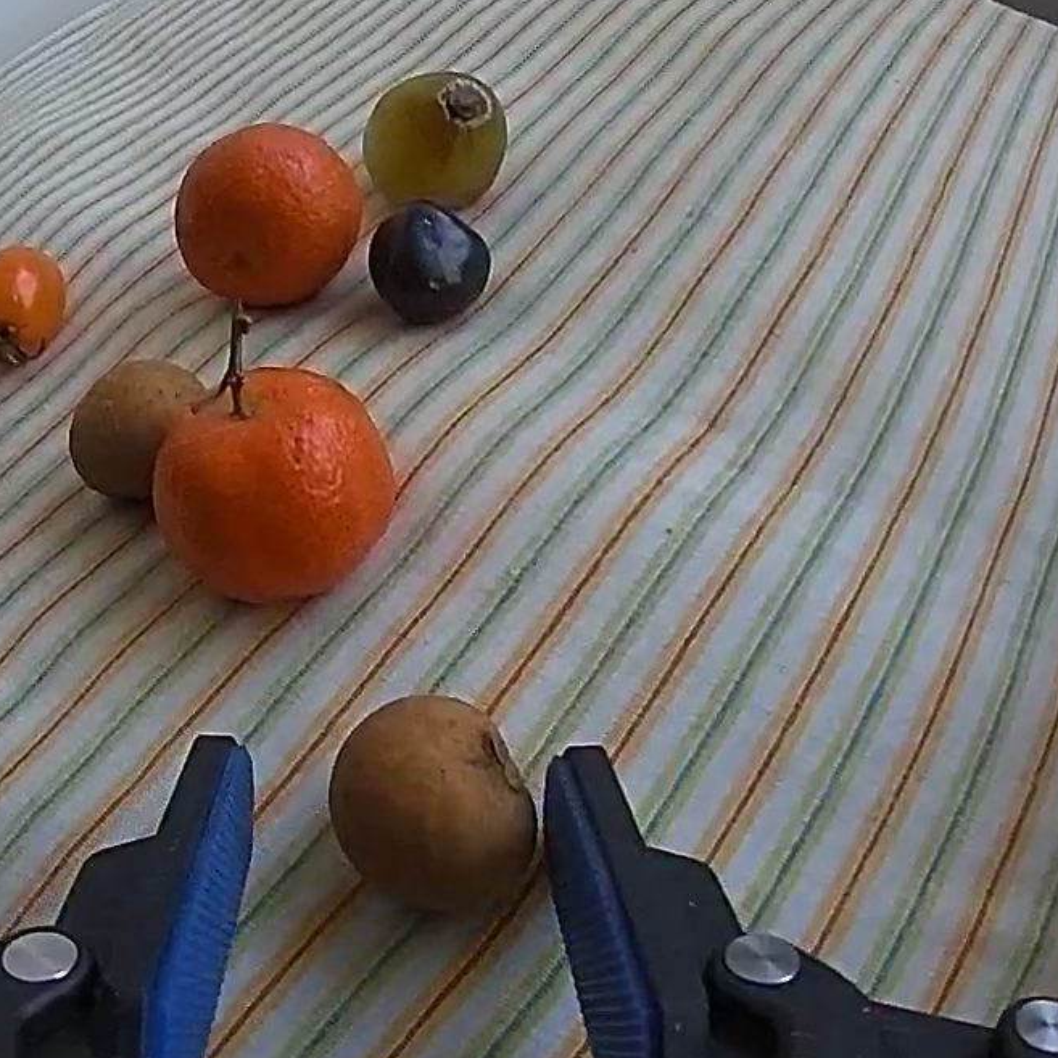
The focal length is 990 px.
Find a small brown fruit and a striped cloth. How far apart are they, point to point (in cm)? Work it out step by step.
Small brown fruit: pixel (427, 799), depth ≈ 11.2 cm
Striped cloth: pixel (812, 466), depth ≈ 15.9 cm
Gap across the image ≈ 8.0 cm
Depth gap = 15.9 − 11.2 = 4.7 cm
Total distance = √(gap across the image² + depth gap²) = √(8.0² + 4.7²) = 9.3 cm
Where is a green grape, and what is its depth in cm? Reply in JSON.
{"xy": [437, 131], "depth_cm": 20.5}
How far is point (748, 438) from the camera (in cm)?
16.6
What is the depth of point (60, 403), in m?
0.202
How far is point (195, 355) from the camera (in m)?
0.201
